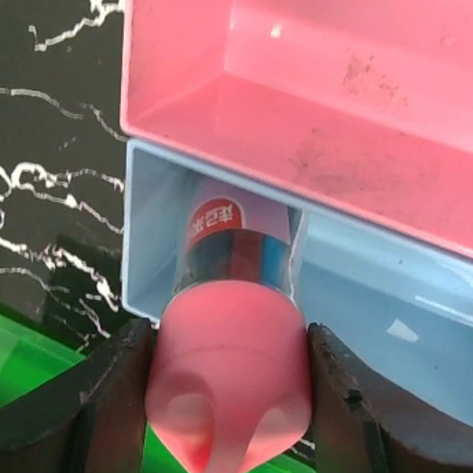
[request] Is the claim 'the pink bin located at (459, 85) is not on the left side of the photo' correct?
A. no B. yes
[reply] B.
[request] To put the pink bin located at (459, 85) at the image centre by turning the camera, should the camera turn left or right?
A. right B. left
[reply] A.
